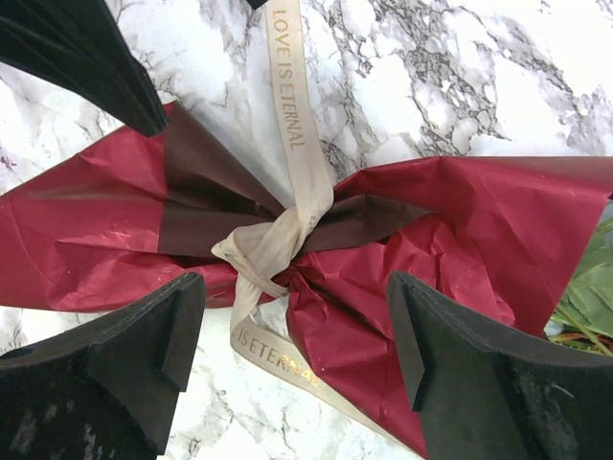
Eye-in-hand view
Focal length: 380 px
the depth at the point at (x=397, y=245)? Roughly is fine. Tell me briefly.

It's about 219 millimeters away.

How far away from the viewer does the point at (x=188, y=58) sit? Roughly is fine. Tell me briefly.

About 278 millimeters.

How far from the camera would you say the point at (x=94, y=68) is? Roughly is fine. Tell me briefly.

About 114 millimeters.

